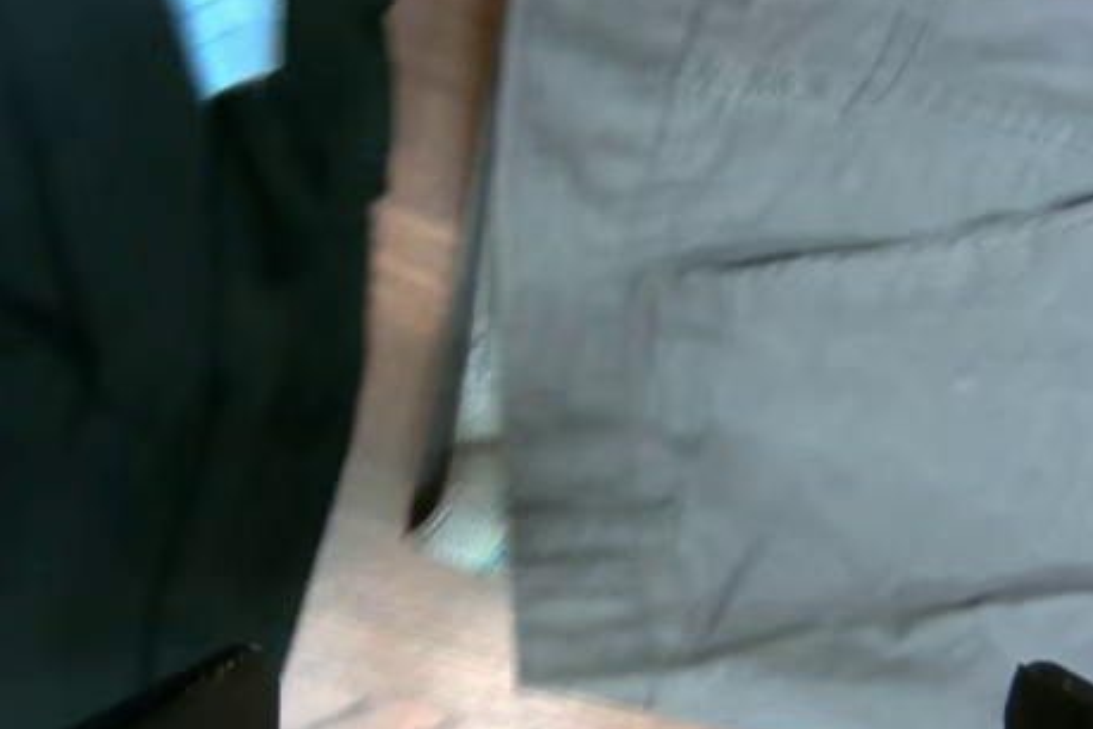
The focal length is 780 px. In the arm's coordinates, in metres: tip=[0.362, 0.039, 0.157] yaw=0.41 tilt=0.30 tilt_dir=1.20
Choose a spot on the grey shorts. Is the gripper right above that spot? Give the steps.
Grey shorts: pixel (946, 246)
Going straight down, the gripper lands at: (537, 398)
Error right in the image ≈ 0.140 m
Error up in the image ≈ 0.048 m
Image right, in the arm's axes = (cos(yaw), sin(yaw)) = (cos(0.41), sin(0.41)) = (0.917, 0.399)
Image up, in the arm's axes = (-sin(yaw), cos(yaw)) = (-0.399, 0.917)
Move = error right × image right + error up × image up = 0.140 × (0.917, 0.399) + 0.048 × (-0.399, 0.917) = (0.109, 0.100) m
New position = tip + move = (0.362, 0.039) + (0.109, 0.100) = (0.471, 0.139) m
Length of the move = √(0.109² + 0.100²) = 0.148 m
Lined up (within 0.02 m)? 0.148 ≥ 0.02, so no
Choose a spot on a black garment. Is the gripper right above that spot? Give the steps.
Black garment: pixel (127, 222)
Going straight down, the gripper lands at: (537, 398)
Error right in the image ≈ -0.101 m
Error up in the image ≈ 0.055 m
Image right, in the arm's axes = (cos(yaw), sin(yaw)) = (cos(0.41), sin(0.41)) = (0.917, 0.399)
Image up, in the arm's axes = (-sin(yaw), cos(yaw)) = (-0.399, 0.917)
Move = error right × image right + error up × image up = -0.101 × (0.917, 0.399) + 0.055 × (-0.399, 0.917) = (-0.115, 0.010) m
New position = tip + move = (0.362, 0.039) + (-0.115, 0.010) = (0.247, 0.049) m
Length of the move = √((-0.115)² + 0.010²) = 0.115 m
Lined up (within 0.02 m)? 0.115 ≥ 0.02, so no
